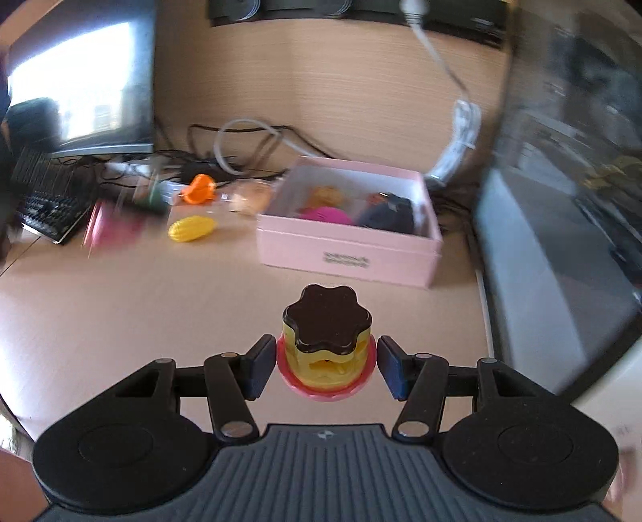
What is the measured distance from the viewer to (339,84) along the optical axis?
1.376 feet

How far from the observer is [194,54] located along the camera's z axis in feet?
1.38

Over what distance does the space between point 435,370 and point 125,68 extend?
1.923 ft

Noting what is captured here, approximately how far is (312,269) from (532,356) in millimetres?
248

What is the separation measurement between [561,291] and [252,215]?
1.285 feet

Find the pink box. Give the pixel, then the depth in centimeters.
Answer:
(345, 257), 33.0 centimeters

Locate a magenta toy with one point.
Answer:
[327,215]

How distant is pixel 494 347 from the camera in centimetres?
24.6

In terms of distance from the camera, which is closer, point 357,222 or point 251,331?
point 251,331

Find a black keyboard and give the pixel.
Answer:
(48,201)

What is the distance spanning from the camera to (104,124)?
40.5 cm

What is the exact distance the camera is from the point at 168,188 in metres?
0.47

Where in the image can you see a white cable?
(463, 135)

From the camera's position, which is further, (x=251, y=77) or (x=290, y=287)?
(x=251, y=77)

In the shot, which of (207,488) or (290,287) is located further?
(290,287)

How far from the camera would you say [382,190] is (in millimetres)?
465

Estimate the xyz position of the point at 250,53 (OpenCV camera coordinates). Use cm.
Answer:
(-13.0, -38.0, 40.9)

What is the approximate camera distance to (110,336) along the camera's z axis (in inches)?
10.17

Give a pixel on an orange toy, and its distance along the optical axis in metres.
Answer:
(200, 189), 0.453 metres

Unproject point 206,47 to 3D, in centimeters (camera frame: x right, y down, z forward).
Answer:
(-22.1, -41.7, 41.0)

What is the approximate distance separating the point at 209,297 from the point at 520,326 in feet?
1.03

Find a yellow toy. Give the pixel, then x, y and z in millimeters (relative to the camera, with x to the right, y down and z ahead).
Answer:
[191, 228], at (-178, -59, 370)

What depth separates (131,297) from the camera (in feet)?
0.99
